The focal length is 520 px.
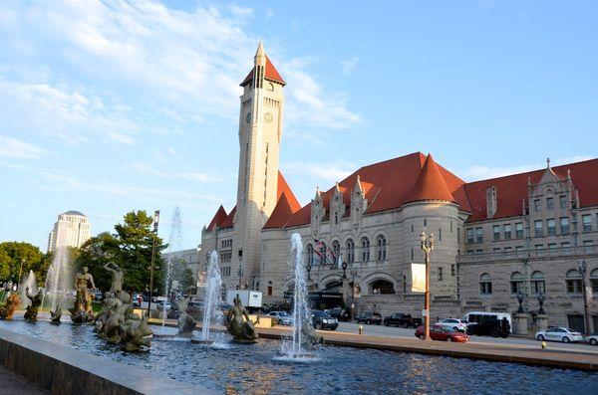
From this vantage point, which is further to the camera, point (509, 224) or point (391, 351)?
point (509, 224)

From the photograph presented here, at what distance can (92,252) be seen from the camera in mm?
72562

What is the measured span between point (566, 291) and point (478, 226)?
672 inches

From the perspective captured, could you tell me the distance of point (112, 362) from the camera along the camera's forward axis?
762 centimetres

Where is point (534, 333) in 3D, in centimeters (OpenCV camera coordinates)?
(2005, 1162, 4466)

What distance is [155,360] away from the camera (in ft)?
52.0

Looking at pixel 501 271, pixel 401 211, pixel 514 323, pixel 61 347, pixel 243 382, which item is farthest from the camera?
pixel 401 211

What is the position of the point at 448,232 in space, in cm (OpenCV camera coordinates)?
(1733, 403, 6066)

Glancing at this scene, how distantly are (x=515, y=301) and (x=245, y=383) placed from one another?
154 ft

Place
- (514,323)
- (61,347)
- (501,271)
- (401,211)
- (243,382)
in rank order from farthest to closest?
(401,211) → (501,271) → (514,323) → (243,382) → (61,347)

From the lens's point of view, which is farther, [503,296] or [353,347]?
[503,296]

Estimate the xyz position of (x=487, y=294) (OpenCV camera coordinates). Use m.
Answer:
(20.16, 10.32, 56.03)

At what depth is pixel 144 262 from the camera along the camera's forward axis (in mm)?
58719

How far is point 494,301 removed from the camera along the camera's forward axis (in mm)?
54469

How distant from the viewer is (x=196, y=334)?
2680 cm

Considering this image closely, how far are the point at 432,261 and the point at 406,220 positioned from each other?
6116mm

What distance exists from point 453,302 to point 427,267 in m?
26.3

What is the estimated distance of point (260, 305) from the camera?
68000 mm

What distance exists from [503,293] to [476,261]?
4.84 metres

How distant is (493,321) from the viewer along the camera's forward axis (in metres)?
42.4

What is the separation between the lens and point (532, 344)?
31078mm

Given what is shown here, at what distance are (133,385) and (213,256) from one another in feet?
123

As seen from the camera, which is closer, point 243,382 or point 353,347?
point 243,382
